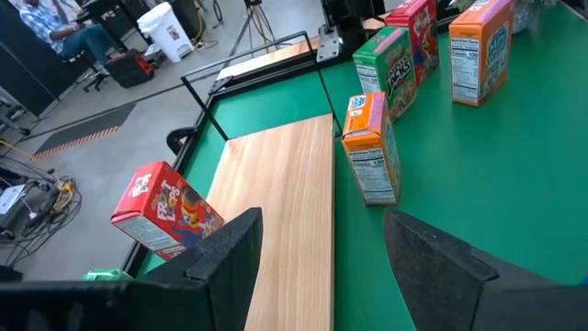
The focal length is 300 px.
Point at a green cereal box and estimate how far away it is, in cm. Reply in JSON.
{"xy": [382, 58], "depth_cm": 39.4}
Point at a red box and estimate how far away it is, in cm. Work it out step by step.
Position in the image: (163, 215)
Edges: (137, 240), (191, 186)
Size in the image = √((191 − 137)² + (240 − 186)²) = 76 px
Physical size ≈ 8.1 cm
Depth = focal length × physical size ÷ size in the image = 300 × 8.1 ÷ 76 = 32.0 cm
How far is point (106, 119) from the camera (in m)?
3.548
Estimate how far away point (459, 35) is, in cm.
37.0
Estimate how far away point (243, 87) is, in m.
0.729
